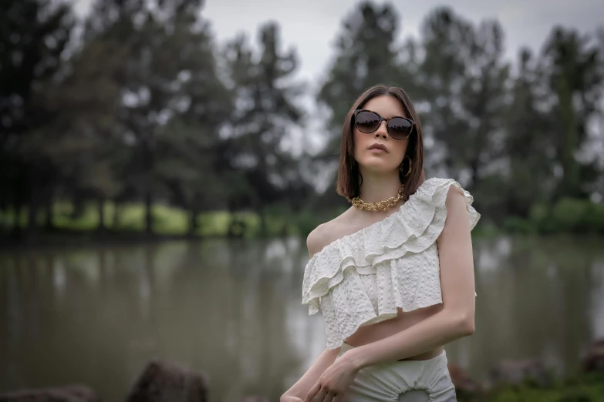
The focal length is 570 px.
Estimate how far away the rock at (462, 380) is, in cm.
515.2
